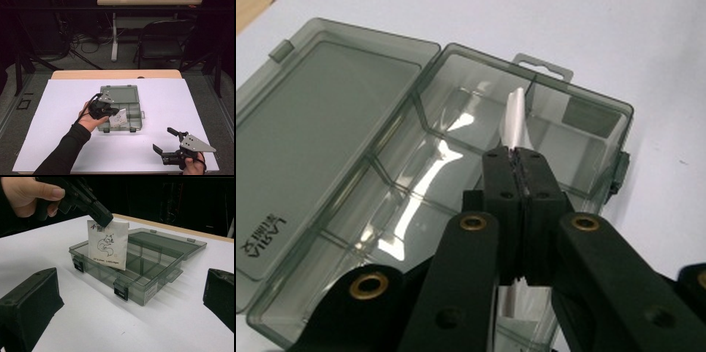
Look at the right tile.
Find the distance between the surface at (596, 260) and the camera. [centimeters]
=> 6.2 centimeters
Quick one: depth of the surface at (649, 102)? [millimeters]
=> 240 millimeters
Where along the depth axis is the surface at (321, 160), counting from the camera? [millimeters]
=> 225 millimeters
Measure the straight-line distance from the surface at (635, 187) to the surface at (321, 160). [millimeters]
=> 215 millimeters
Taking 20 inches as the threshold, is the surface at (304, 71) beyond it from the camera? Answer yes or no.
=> no
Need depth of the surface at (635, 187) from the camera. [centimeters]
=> 20.9 centimeters
